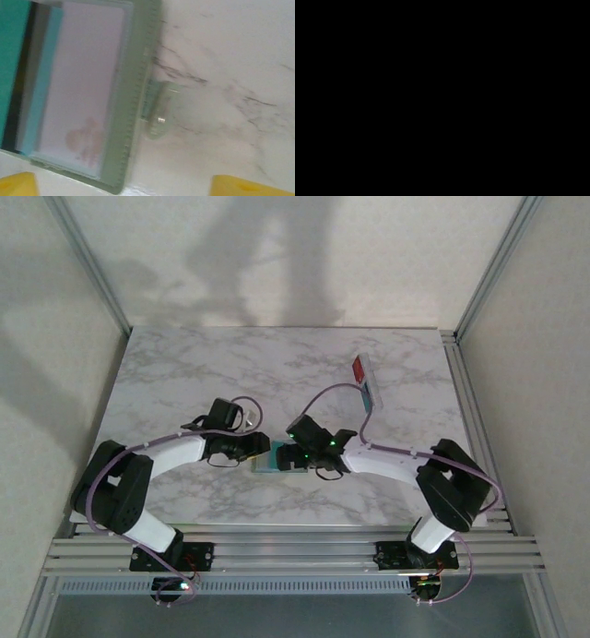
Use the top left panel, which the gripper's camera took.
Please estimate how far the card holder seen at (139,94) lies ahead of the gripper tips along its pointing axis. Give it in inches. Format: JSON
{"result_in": 1.7}
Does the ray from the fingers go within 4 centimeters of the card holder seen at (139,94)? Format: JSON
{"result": true}
